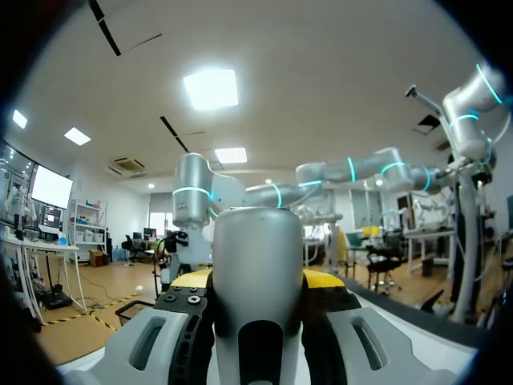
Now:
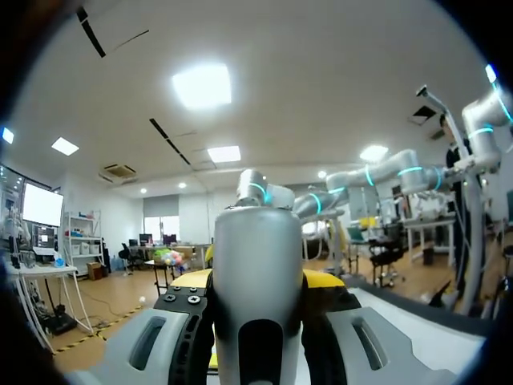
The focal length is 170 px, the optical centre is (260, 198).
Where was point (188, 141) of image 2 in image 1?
[197, 140]
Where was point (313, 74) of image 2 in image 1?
[317, 80]
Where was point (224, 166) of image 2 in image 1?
[231, 167]
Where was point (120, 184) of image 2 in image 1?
[129, 177]
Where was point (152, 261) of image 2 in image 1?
[152, 251]
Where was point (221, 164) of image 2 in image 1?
[228, 165]
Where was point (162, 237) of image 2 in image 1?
[166, 233]
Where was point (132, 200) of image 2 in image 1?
[139, 195]
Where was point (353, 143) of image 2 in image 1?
[358, 151]
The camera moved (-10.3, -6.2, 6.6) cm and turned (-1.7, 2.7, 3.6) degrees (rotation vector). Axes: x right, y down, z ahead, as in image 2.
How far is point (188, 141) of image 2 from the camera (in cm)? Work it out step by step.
Same point in image 1: (197, 140)
Lens distortion: too large to triangulate
Depth ≈ 263.3 cm
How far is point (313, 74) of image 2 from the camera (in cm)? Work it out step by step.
Same point in image 1: (317, 80)
Lens distortion: too large to triangulate
Depth ≈ 150.7 cm
